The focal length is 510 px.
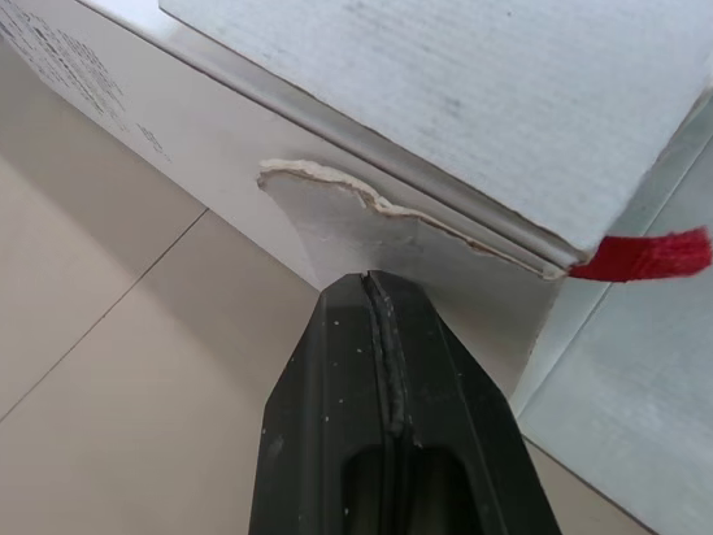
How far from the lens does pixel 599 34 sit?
2.96 inches

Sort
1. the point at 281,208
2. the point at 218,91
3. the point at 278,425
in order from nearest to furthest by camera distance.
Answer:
the point at 278,425
the point at 218,91
the point at 281,208

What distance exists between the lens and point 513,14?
0.258 feet

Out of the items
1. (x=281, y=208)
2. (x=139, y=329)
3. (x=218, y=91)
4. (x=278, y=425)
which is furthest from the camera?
(x=139, y=329)

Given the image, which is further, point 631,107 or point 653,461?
point 653,461

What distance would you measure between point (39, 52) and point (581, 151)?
0.176m

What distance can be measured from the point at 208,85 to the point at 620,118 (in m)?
0.064

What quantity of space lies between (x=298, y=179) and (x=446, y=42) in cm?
3.3

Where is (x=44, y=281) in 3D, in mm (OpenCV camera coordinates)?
(-114, 5, 181)

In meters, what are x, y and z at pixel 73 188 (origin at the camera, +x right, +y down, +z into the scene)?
(-0.114, -0.032, 0.200)

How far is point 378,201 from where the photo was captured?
7.8 cm

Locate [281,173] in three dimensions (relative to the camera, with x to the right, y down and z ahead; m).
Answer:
(-0.014, -0.017, 0.091)

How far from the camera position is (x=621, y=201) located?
0.065 m

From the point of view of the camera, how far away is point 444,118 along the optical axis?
72 mm

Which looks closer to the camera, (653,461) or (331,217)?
(331,217)

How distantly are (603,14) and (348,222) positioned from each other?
0.051 meters

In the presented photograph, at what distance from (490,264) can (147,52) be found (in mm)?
75

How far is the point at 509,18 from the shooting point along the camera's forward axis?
7.8 cm

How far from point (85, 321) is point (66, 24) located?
95mm

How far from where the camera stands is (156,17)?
0.298ft

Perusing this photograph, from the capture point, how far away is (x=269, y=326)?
0.159 meters

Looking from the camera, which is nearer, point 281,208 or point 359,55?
point 359,55

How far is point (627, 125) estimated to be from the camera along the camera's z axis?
0.226 feet
